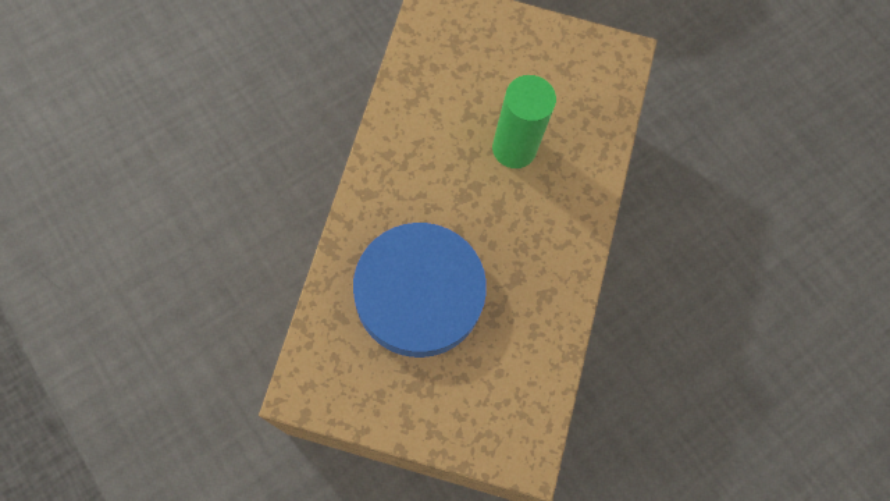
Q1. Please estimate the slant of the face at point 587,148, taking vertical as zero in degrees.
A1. 90

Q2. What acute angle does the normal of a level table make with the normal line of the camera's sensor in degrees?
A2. 18

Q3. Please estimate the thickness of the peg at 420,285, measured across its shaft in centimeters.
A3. 4.1

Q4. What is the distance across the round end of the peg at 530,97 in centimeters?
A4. 1.5

